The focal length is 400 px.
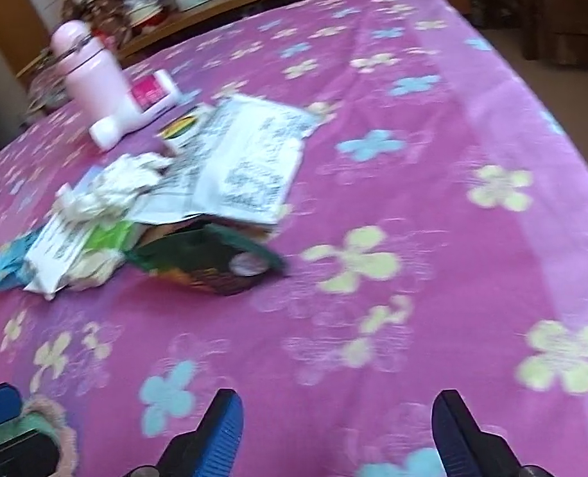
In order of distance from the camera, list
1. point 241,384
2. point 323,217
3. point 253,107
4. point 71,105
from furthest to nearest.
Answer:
point 71,105 > point 253,107 > point 323,217 > point 241,384

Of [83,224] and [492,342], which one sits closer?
[492,342]

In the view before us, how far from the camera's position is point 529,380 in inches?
5.15

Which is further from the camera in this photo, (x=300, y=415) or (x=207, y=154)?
(x=207, y=154)

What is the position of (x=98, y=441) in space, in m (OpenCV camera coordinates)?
(-0.112, 0.107, 0.179)

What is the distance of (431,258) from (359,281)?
38 mm

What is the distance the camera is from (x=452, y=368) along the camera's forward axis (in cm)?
14.7

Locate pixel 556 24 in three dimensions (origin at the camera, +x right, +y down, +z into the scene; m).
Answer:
(0.807, -0.743, 0.937)

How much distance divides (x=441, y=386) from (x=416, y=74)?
0.279m

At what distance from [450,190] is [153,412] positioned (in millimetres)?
202

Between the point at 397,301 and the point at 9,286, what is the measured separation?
0.356m

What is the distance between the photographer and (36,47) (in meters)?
1.524

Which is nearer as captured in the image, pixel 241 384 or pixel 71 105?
pixel 241 384

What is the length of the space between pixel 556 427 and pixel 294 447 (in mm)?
107

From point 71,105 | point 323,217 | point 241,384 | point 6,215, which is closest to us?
point 241,384

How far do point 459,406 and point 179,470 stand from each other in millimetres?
74

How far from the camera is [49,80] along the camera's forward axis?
1.324 m

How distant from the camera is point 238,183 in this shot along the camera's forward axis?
0.240 metres

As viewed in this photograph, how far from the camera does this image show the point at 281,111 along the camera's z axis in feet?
0.954

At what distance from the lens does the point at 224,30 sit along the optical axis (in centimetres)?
67.7

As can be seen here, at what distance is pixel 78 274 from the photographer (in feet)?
0.855

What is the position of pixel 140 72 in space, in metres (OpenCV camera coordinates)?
(-0.298, -0.330, 0.682)

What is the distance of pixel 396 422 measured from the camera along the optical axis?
0.140 meters
